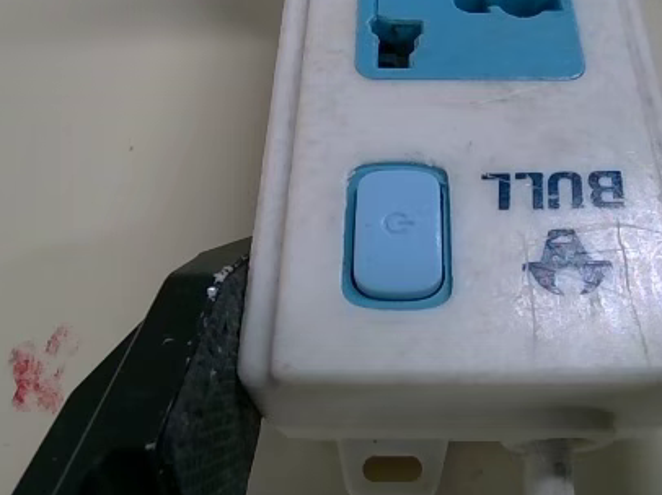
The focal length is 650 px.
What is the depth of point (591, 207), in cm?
8.1
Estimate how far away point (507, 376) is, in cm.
7.1
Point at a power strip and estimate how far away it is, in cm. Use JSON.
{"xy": [478, 264], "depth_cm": 7.7}
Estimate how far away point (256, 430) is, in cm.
8.2
